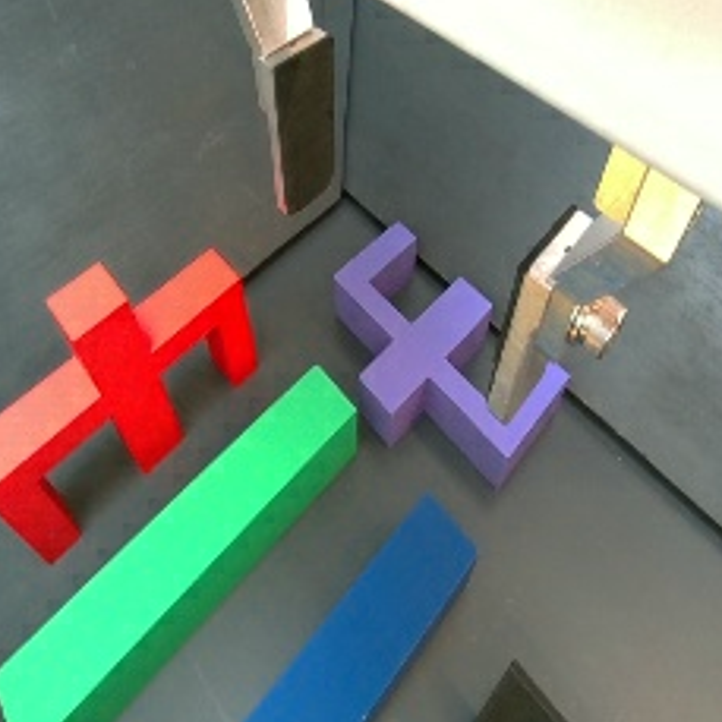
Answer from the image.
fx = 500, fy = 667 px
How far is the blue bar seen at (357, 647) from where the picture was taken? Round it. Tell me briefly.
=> Roughly 23 centimetres.
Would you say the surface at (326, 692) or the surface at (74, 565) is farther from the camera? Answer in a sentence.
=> It would be the surface at (74, 565).
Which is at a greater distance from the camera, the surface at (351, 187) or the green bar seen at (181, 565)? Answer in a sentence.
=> The surface at (351, 187) is more distant.
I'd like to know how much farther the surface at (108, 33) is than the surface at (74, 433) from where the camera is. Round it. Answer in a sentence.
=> The gap is 7 centimetres.
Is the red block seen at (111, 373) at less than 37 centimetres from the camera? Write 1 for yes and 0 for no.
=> 1
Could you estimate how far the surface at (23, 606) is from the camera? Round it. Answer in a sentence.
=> I'd estimate 27 centimetres.
